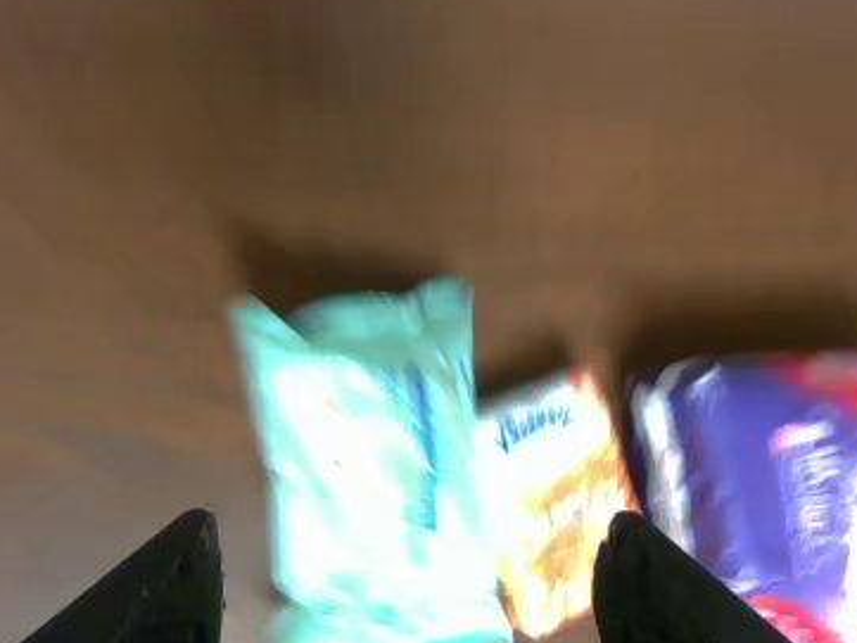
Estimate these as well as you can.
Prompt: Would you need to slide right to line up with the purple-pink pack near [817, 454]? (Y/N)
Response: Y.

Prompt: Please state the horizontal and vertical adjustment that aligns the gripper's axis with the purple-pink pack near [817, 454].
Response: Right by 5.2 in, down by 3.4 in.

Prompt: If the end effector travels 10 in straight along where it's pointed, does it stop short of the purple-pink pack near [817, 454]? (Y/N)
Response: N.

